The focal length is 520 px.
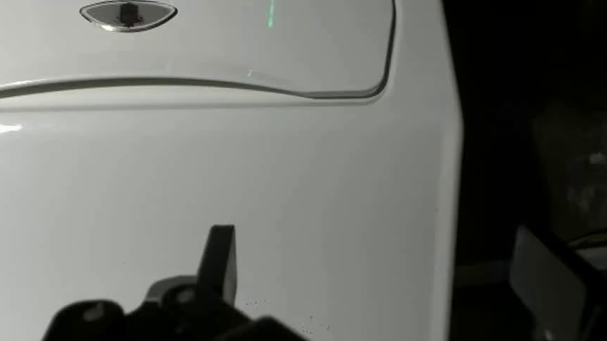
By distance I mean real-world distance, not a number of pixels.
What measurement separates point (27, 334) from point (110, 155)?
0.682 feet

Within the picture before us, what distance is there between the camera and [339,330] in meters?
0.567

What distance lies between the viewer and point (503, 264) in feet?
5.303

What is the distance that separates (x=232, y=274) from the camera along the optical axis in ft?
0.467

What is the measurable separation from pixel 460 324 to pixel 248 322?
167.2 cm

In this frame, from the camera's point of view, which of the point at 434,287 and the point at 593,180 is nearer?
the point at 434,287

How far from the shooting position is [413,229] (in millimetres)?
555

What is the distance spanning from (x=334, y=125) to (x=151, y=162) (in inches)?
7.26

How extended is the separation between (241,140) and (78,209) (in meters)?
0.174

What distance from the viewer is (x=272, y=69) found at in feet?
1.698

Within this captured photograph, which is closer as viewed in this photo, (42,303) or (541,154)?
(42,303)

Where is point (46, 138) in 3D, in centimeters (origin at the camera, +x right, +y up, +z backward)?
(-24.4, 3.1, -48.3)

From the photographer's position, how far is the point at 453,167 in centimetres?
54.7

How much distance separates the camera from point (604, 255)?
1.653 meters

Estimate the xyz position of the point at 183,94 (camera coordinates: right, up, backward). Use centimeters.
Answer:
(-11.7, 7.4, -50.0)

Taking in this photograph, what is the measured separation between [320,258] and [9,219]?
31.2 centimetres

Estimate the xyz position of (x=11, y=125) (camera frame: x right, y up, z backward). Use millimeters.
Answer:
(-274, 43, -477)

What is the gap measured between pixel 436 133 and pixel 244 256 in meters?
0.233

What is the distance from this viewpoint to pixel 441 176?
21.53 inches

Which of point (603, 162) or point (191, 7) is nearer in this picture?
point (191, 7)

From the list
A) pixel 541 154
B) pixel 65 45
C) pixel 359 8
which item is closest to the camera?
pixel 65 45

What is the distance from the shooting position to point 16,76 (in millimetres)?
477

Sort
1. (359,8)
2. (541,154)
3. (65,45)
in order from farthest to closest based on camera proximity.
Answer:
(541,154) → (359,8) → (65,45)
